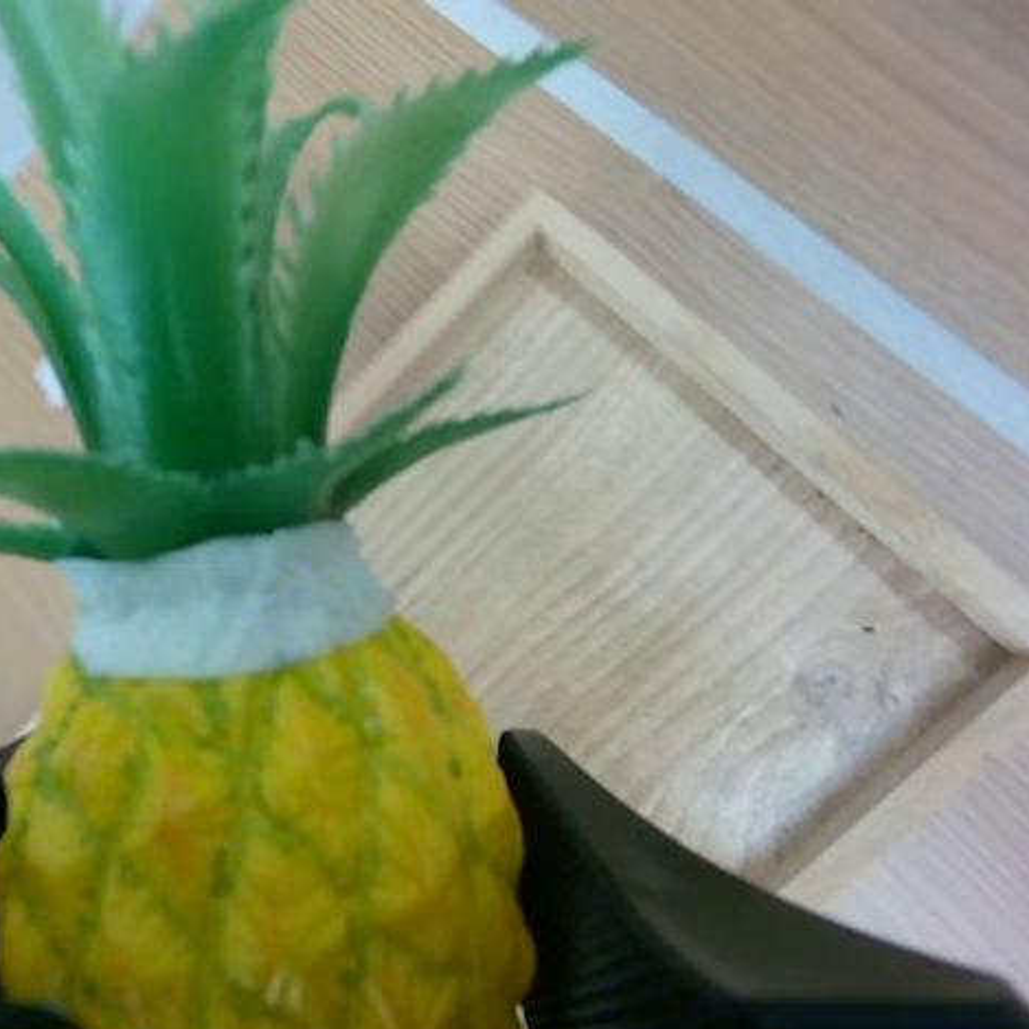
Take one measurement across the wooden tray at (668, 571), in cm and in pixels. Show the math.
Actual size ≈ 15.8 cm
Edges: (395, 344), (935, 803)
Size in pixels = √((935 − 395)² + (803 − 344)²) = 709 px
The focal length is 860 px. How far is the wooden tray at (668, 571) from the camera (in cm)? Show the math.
Depth = focal length × actual size ÷ size in pixels = 860 × 15.8 ÷ 709 = 19.2 cm
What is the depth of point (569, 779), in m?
0.099
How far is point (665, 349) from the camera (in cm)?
20.7
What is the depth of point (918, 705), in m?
0.190
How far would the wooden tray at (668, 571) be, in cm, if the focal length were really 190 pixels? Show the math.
Depth = focal length × actual size ÷ size in pixels = 190 × 15.8 ÷ 709 = 4.2 cm
